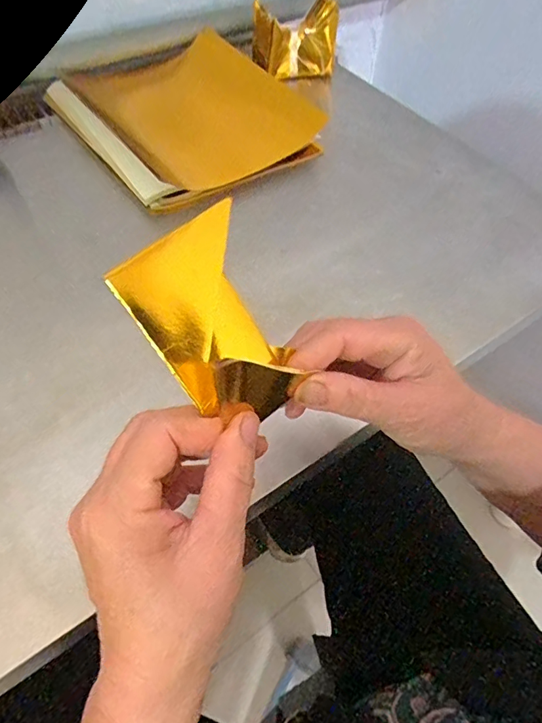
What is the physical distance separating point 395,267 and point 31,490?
1.142 feet

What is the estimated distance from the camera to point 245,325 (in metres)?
0.245

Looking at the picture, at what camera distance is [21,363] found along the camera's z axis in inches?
14.41

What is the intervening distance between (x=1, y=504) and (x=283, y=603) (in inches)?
30.37

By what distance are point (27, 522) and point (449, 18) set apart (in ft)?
2.930

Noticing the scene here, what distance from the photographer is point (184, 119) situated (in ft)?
1.814

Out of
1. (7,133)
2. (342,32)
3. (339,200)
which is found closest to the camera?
(339,200)

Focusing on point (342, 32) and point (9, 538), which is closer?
point (9, 538)

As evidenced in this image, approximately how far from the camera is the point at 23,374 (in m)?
0.361

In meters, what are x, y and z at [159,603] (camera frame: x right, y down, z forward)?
(-0.043, 0.093, 0.186)

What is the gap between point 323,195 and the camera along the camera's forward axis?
1.642 ft

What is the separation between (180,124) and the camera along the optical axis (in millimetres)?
550

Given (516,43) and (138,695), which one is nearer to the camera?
(138,695)

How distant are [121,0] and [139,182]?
323 millimetres

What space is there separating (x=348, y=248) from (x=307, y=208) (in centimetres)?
6.3

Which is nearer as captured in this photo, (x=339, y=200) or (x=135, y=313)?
(x=135, y=313)

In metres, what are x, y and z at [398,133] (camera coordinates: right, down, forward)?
(0.149, -0.267, 0.562)

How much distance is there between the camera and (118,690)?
0.637ft

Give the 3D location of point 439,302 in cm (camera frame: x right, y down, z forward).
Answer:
(15.1, -5.2, 42.9)

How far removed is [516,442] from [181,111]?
1.645 ft

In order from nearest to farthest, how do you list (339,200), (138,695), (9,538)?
(138,695), (9,538), (339,200)

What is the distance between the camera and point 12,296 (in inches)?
15.70

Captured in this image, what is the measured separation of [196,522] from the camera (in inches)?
7.89
